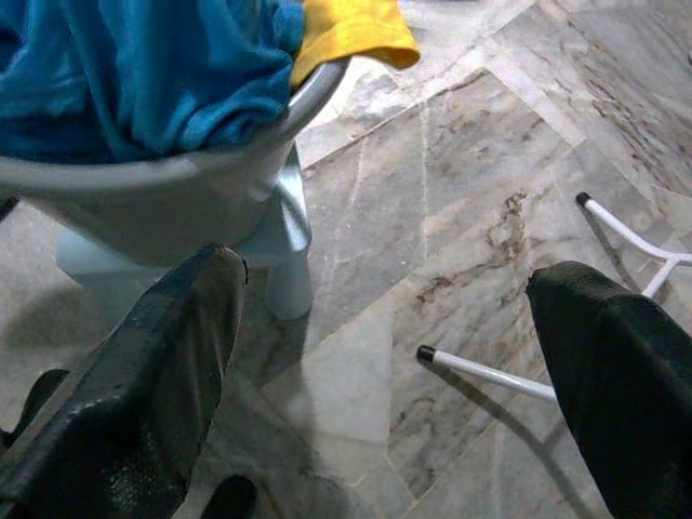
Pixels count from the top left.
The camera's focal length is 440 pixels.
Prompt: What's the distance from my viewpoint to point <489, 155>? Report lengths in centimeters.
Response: Around 101.9 centimeters.

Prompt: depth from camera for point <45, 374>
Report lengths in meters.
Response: Around 0.697 meters.

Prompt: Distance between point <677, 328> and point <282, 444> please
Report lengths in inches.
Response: Around 29.7 inches.

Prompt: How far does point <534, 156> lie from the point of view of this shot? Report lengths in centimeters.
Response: Around 104.4 centimeters.

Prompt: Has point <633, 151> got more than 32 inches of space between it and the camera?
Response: Yes.

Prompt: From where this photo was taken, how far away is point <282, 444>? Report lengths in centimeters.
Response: Around 73.6 centimeters.

